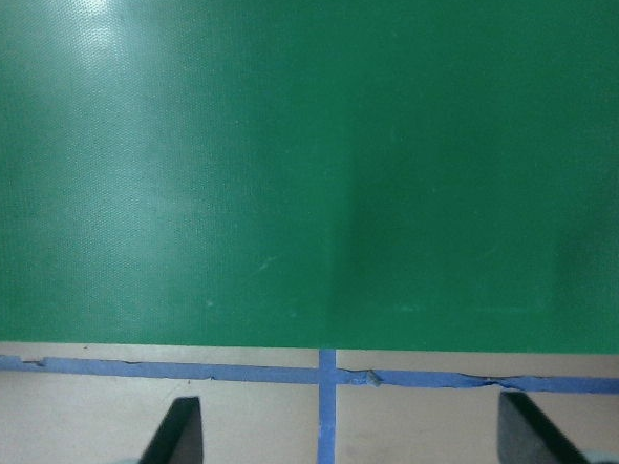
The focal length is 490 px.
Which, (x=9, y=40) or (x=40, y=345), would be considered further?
(x=40, y=345)

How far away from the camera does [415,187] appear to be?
19.1 centimetres

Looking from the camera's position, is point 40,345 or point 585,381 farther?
point 40,345

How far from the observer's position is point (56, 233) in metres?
0.21

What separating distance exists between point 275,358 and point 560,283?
162 millimetres

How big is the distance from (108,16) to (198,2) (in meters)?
0.04

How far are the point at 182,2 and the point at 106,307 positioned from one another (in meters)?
0.13

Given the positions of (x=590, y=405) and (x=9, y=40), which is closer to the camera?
(x=9, y=40)

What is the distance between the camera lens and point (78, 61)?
0.20m

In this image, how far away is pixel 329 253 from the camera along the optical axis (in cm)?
19.8

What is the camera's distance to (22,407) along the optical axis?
31.0cm

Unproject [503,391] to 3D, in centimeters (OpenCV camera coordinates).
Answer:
(11.0, 9.0, 27.7)

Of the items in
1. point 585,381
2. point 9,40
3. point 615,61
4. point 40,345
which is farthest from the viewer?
point 40,345

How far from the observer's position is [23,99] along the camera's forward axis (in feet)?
0.66

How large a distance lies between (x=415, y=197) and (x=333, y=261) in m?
0.04

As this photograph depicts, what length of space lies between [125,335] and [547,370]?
22.3cm

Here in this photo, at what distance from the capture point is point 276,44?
0.19 meters

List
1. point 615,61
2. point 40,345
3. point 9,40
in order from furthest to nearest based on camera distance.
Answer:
point 40,345
point 9,40
point 615,61

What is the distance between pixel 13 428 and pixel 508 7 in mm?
363

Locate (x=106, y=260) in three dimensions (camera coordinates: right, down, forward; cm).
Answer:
(-8.7, 1.2, 20.9)

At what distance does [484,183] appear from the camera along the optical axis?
0.617ft

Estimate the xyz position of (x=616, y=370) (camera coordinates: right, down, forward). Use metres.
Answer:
(0.170, 0.076, 0.268)

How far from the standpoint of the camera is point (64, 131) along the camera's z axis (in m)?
0.20
